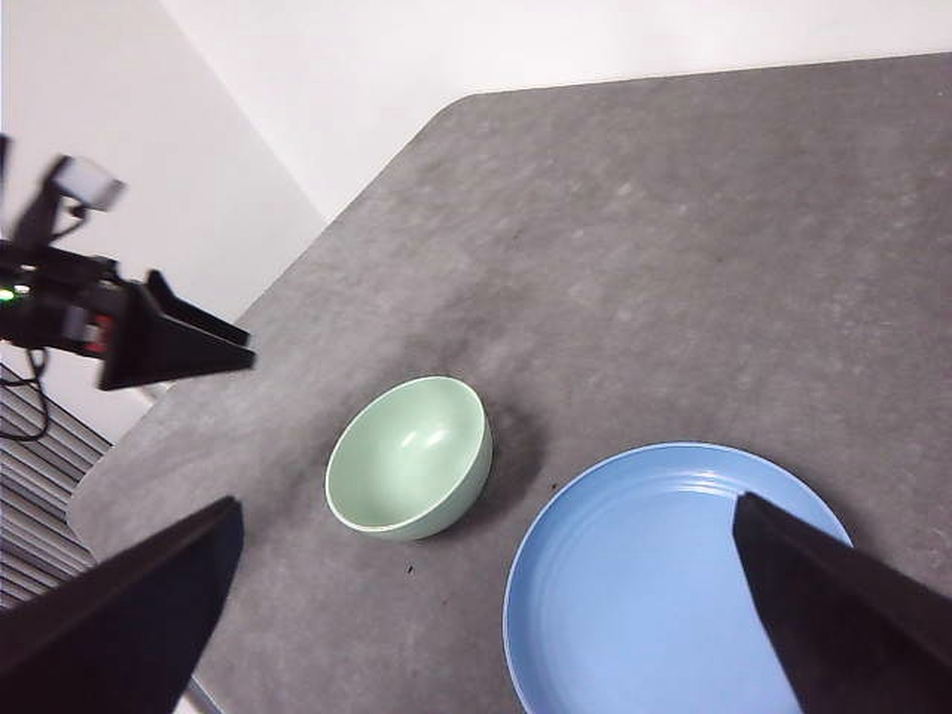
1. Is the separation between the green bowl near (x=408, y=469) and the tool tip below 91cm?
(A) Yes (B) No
(A) Yes
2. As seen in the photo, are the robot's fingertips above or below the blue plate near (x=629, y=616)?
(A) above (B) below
(A) above
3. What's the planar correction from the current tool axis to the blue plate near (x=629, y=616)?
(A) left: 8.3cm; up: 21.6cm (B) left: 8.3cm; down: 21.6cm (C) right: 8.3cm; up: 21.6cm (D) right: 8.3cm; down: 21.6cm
(D) right: 8.3cm; down: 21.6cm
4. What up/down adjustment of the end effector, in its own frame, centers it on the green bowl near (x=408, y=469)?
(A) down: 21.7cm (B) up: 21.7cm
(A) down: 21.7cm
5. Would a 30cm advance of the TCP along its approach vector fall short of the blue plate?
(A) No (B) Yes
(A) No
